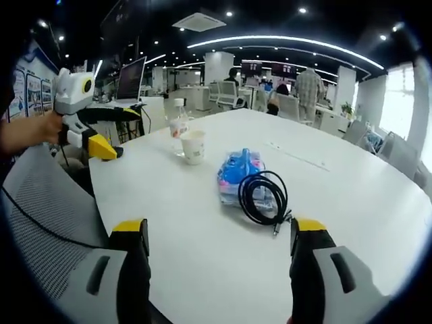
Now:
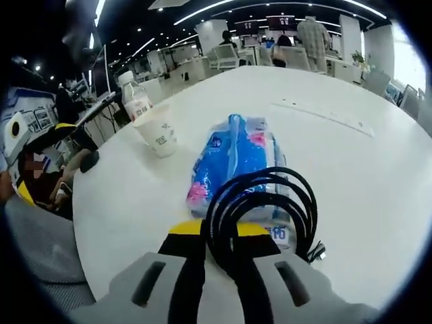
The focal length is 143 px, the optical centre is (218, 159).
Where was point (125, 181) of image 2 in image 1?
[161, 174]
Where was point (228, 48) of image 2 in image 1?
[231, 85]
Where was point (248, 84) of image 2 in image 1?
[247, 126]
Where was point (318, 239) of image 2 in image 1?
[287, 213]
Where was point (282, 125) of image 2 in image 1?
[269, 159]
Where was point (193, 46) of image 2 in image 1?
[196, 72]
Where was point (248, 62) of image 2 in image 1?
[245, 102]
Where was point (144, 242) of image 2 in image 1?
[185, 211]
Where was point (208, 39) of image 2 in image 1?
[213, 70]
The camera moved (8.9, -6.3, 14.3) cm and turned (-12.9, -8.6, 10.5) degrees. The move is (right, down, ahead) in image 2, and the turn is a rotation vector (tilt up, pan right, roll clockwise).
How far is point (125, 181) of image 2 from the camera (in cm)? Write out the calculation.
In image 1: (161, 174)
Lens distortion: too large to triangulate
Depth by eye ≈ 24.0 cm
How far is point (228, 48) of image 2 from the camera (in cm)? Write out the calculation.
In image 1: (231, 85)
Lens distortion: too large to triangulate
Depth by eye ≈ 201.9 cm
